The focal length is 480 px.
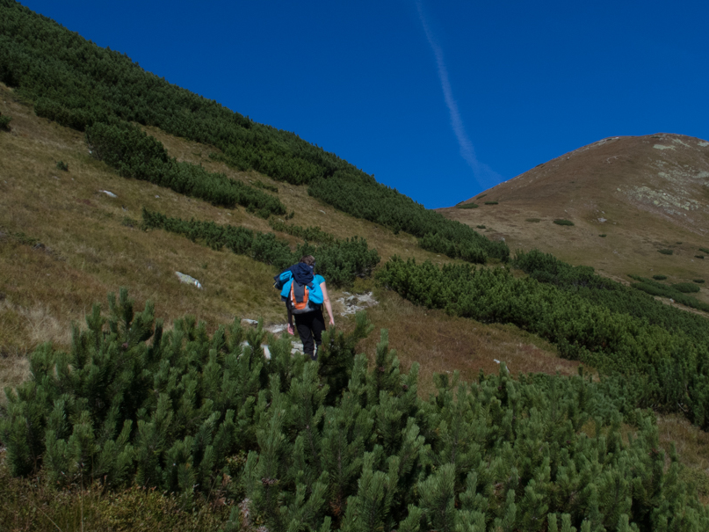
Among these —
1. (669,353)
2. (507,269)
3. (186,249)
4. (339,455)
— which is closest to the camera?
(339,455)

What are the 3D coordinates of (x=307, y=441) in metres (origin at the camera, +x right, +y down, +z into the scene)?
(-0.31, 1.21, 3.47)

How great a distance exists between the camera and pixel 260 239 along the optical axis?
15149mm

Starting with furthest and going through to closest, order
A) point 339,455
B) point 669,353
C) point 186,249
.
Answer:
point 186,249 → point 669,353 → point 339,455

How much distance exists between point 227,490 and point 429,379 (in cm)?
510

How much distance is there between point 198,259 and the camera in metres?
12.8

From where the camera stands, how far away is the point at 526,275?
69.3ft

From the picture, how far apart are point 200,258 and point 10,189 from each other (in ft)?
16.1

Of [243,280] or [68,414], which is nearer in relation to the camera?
[68,414]

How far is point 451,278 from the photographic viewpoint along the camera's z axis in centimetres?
1592

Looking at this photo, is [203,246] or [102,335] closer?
[102,335]

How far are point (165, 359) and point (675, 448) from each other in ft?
15.6

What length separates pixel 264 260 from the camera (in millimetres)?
14872

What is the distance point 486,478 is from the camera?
3410mm

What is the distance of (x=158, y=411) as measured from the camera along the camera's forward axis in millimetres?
3540

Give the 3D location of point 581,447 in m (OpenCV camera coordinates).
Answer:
(2.26, 1.80, 4.60)

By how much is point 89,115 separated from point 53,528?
2154 cm

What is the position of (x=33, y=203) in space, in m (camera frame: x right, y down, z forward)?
(-7.66, -1.56, 12.66)

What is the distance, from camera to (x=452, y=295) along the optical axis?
1432 centimetres

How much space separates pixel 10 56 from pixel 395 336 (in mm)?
22484

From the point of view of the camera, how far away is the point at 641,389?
29.9 ft

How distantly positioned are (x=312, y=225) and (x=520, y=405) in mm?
15620

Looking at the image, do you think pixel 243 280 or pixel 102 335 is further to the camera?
pixel 243 280
